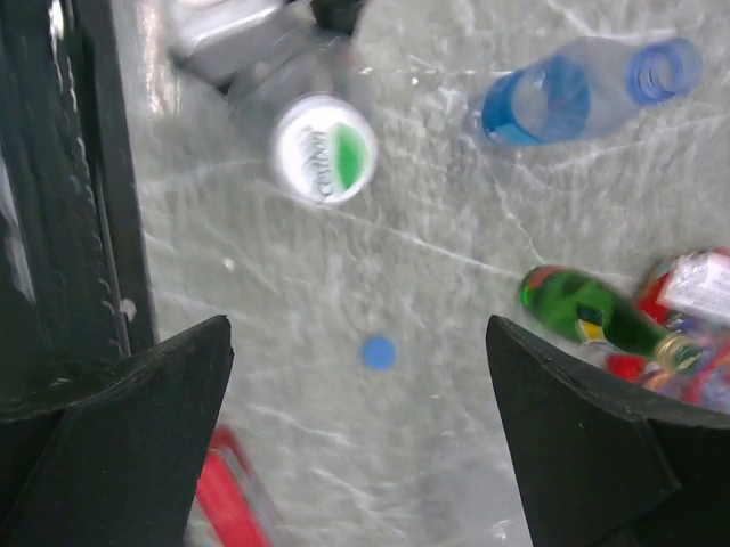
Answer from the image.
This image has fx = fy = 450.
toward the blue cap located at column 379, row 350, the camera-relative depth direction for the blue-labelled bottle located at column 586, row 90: farther
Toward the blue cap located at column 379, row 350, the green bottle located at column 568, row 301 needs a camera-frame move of 171 mm left, 55 mm down and 62 mm forward.
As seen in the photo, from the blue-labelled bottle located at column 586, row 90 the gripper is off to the left.
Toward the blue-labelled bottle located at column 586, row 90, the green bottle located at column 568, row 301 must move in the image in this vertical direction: up.
